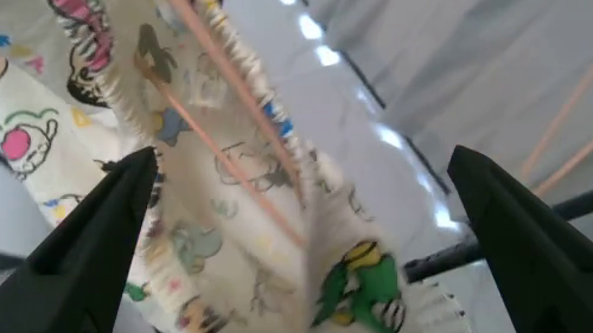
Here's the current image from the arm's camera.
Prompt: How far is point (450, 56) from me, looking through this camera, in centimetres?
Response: 127.0

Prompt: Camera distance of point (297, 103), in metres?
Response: 1.453

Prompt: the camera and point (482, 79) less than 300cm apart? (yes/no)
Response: Yes

